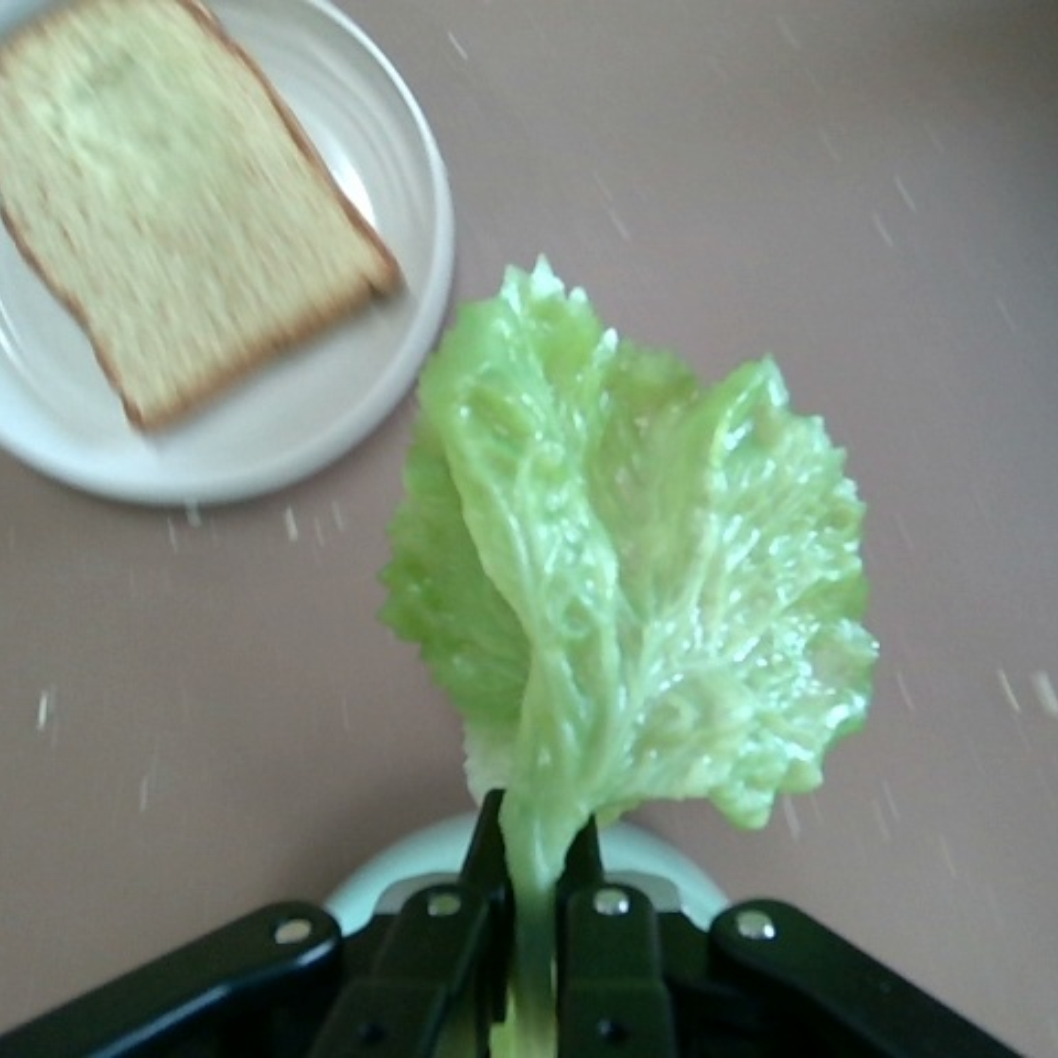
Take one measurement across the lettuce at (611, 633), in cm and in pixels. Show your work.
Physical size ≈ 7.9 cm
Edge pixels: (444, 688), (859, 553)
Size in pixels = √((859 − 444)² + (688 − 553)²) = 436 px
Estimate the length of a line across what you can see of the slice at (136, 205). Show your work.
Physical size ≈ 11.0 cm
Edge pixels: (36, 270), (288, 108)
Size in pixels = √((288 − 36)² + (270 − 108)²) = 300 px
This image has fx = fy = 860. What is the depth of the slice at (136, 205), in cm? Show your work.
Distance from the camera = focal length × physical size / size in pixels = 860 × 11.0 / 300 = 31.5 cm
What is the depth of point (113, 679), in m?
0.332
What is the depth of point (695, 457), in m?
0.145
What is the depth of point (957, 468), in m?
0.364
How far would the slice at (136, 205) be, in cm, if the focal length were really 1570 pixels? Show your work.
Distance from the camera = focal length × physical size / size in pixels = 1570 × 11.0 / 300 = 57.6 cm
